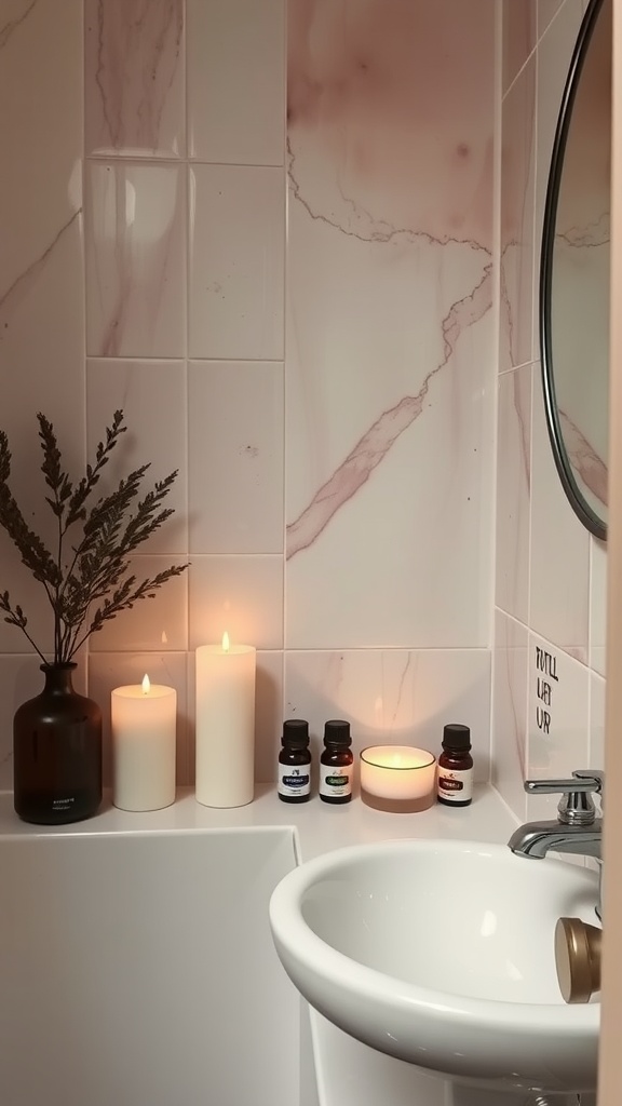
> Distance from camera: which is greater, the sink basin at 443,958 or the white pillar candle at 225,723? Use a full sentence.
Comparing the sink basin at 443,958 with the white pillar candle at 225,723, the object at greater depth is the white pillar candle.
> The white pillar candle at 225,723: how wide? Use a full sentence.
The true width of the white pillar candle at 225,723 is 0.05 metres.
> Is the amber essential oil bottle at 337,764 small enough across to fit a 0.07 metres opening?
Yes.
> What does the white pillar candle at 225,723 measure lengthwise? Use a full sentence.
From one end to the other, the white pillar candle at 225,723 is roughly 0.16 metres.
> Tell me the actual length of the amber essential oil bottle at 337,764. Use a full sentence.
The estimated length of the amber essential oil bottle at 337,764 is 0.08 metres.
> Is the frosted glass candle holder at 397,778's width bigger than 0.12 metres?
No.
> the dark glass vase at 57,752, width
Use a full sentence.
Measured across, the dark glass vase at 57,752 comes to 0.08 metres.
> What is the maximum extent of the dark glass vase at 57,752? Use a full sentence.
Lengthwise, the dark glass vase at 57,752 comes in at around 0.14 metres.
